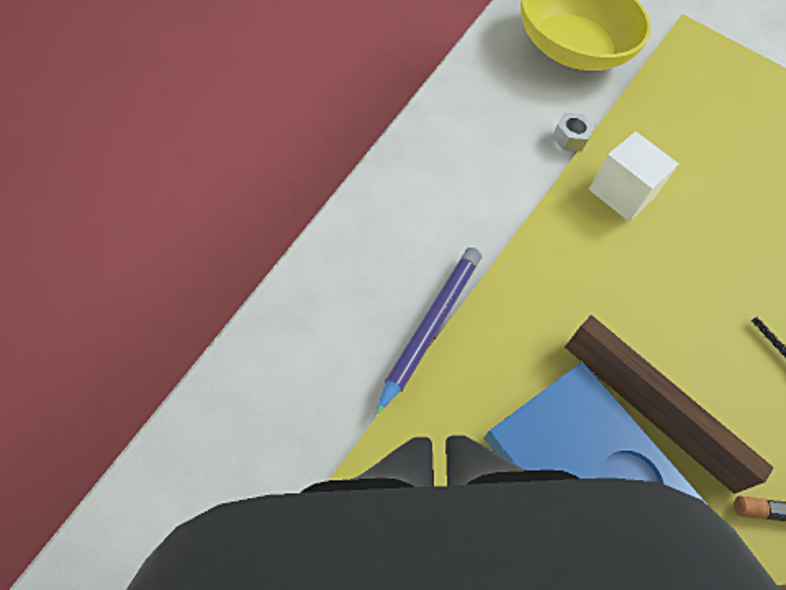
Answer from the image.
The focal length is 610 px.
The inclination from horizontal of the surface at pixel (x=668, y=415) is 90 degrees.
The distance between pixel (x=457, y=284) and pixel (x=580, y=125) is 13.5 cm.
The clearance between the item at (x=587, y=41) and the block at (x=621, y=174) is 6.2 cm.
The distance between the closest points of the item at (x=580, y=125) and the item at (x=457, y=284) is 9.4 cm.
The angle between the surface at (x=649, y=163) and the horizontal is 0 degrees.
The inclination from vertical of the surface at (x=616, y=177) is 0 degrees.
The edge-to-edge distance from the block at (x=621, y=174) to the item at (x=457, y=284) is 8.2 cm.
